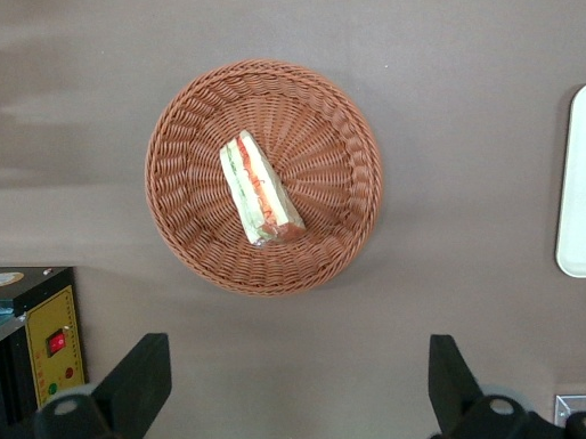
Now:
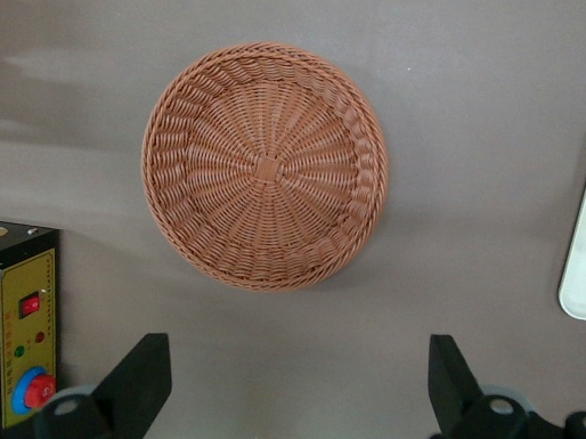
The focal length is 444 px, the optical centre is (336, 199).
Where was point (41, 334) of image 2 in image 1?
[70, 370]
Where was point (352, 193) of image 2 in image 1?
[350, 190]
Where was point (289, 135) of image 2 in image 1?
[282, 144]
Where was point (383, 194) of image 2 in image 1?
[380, 186]
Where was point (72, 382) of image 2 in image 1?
hidden
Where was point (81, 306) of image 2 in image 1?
[104, 337]
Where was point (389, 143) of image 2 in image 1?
[377, 138]
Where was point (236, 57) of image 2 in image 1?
[223, 78]
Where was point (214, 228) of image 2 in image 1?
[223, 243]
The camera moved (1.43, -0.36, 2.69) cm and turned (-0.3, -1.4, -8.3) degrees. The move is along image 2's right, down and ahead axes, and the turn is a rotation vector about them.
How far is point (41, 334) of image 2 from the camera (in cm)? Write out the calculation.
Same point in image 1: (70, 370)
Lens distortion: small
Without the rotation = (70, 370) rotated by (0.3, 1.4, 8.3) degrees = (64, 326)
Parallax in x = 64 - 41 = 23 px
Pixels from centre = 64 - 336 = -272 px
Depth = (focal length * move right - pixels from centre * move ahead) / parallax = (444 * 1.43 - (-272) * 2.69) / 23 = (634.92 - (-731.68)) / 23 = 1366.6 / 23 = 59.4 cm
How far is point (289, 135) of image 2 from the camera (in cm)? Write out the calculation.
Same point in image 1: (282, 144)
Lens distortion: small
Without the rotation = (282, 144) rotated by (0.3, 1.4, 8.3) degrees = (302, 135)
Parallax in x = 302 - 289 = 13 px
Pixels from centre = 302 - 336 = -34 px
Depth = (focal length * move right - pixels from centre * move ahead) / parallax = (444 * 1.43 - (-34) * 2.69) / 13 = (634.92 - (-91.46)) / 13 = 726.38 / 13 = 55.9 cm
